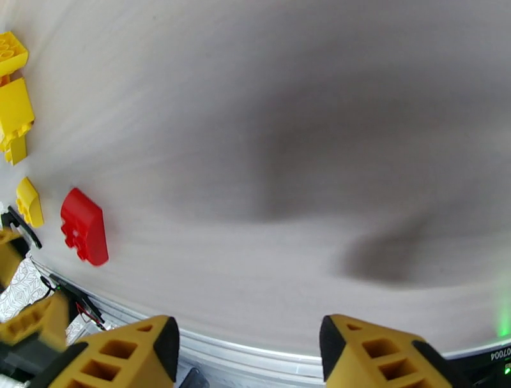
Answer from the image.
Question: After spinning the image a full circle, would the small yellow lego at (x=29, y=203) lie right or left of centre?
Answer: left

Question: To put the small yellow lego at (x=29, y=203) dead centre, is aiming the camera a bit more to the right the correct fix?
Answer: no

